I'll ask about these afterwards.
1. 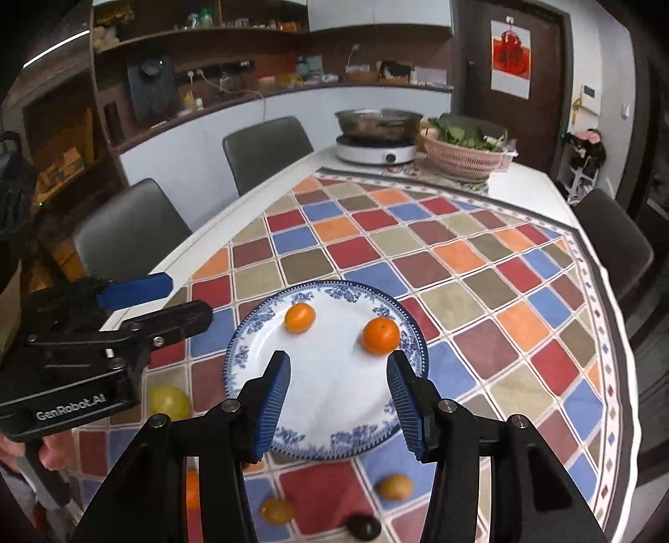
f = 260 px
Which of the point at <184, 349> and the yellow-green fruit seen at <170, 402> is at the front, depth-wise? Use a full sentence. When the point at <184, 349> and the yellow-green fruit seen at <170, 402> are compared by distance to the camera, the closer is the yellow-green fruit seen at <170, 402>.
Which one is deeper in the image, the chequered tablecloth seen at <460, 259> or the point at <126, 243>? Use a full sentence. Of the point at <126, 243> and the chequered tablecloth seen at <460, 259>, the more remote from the camera is the point at <126, 243>.
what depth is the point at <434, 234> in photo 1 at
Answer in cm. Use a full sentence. From where the picture was taken, the point at <434, 234> in photo 1 is about 41.9 cm away.
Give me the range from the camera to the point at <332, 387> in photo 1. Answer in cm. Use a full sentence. The point at <332, 387> in photo 1 sits 24.6 cm from the camera.
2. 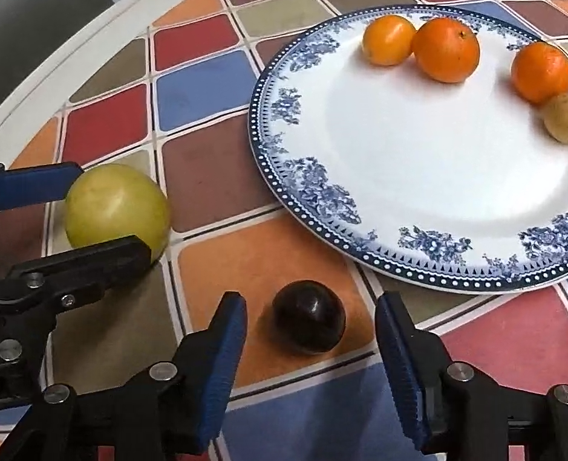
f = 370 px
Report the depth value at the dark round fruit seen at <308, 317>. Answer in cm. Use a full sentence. The z-distance from the camera to the dark round fruit seen at <308, 317> is 12.1 cm.
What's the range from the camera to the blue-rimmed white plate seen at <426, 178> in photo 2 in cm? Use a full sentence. The blue-rimmed white plate seen at <426, 178> in photo 2 sits 16.2 cm from the camera.
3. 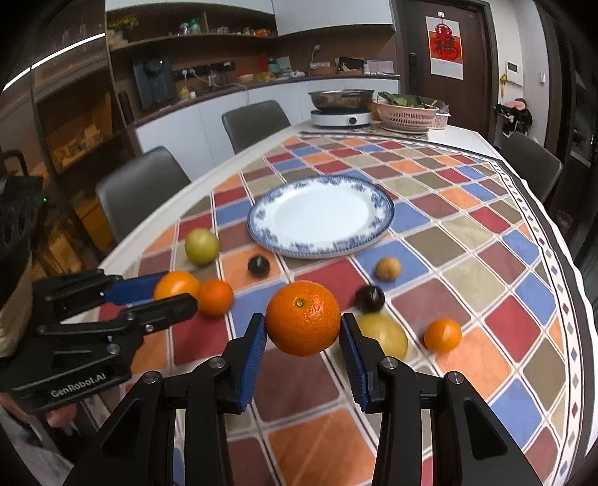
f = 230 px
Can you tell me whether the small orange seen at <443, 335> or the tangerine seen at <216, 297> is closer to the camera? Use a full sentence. In the depth comparison of the small orange seen at <443, 335> and the tangerine seen at <216, 297>, the closer one is the small orange.
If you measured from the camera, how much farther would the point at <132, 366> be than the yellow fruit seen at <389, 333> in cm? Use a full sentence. In this image, the point at <132, 366> is behind the yellow fruit seen at <389, 333> by roughly 3.8 cm.
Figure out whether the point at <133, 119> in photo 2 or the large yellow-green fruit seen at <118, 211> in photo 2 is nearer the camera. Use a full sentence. Of the large yellow-green fruit seen at <118, 211> in photo 2 and the point at <133, 119> in photo 2, the lower depth value goes to the large yellow-green fruit seen at <118, 211> in photo 2.
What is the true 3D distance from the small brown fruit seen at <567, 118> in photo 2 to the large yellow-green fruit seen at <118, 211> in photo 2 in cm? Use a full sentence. Measured point to point, the small brown fruit seen at <567, 118> in photo 2 and the large yellow-green fruit seen at <118, 211> in photo 2 are 21.7 cm apart.
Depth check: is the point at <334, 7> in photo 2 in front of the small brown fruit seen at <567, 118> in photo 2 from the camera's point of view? no
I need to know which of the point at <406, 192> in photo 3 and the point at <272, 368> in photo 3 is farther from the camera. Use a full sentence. Out of the point at <406, 192> in photo 3 and the point at <272, 368> in photo 3, the one further from the camera is the point at <406, 192> in photo 3.
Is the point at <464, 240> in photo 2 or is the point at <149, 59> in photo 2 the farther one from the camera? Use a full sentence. Of the pair the point at <464, 240> in photo 2 and the point at <149, 59> in photo 2, the one farther out is the point at <149, 59> in photo 2.
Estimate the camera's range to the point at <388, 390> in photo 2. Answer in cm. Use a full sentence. In camera coordinates, the point at <388, 390> in photo 2 has a depth of 12.2 cm.
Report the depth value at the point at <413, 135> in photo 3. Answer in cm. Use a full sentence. The depth of the point at <413, 135> in photo 3 is 65.1 cm.
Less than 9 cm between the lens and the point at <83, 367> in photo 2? no
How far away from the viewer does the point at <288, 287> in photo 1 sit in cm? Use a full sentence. In camera coordinates, the point at <288, 287> in photo 1 has a depth of 35.3 cm.
